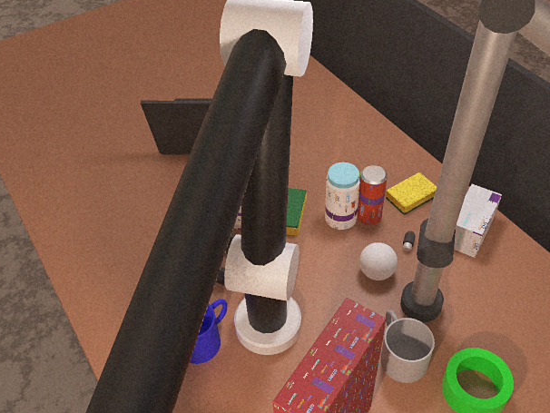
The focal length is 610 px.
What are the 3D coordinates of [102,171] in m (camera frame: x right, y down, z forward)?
(-0.410, -0.084, 1.444)

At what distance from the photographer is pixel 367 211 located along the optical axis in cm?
126.1

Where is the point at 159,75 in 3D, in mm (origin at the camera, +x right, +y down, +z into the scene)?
(-321, -362, 1688)

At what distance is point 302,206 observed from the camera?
1302 millimetres

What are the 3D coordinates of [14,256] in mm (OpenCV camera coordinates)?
(-1030, 197, 2410)

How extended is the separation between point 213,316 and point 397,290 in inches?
14.54

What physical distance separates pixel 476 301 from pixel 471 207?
0.628ft

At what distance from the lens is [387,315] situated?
109.5cm

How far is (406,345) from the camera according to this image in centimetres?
110.1

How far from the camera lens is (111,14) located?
191.7cm

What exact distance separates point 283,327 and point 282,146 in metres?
0.39

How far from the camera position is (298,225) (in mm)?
1266

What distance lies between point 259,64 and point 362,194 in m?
0.57

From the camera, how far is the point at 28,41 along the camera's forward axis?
183.2 cm

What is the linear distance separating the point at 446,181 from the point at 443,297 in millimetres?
334

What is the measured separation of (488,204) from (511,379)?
369 millimetres

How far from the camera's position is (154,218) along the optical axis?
1.34m

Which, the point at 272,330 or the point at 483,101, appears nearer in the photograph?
the point at 483,101

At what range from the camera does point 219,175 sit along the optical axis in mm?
640
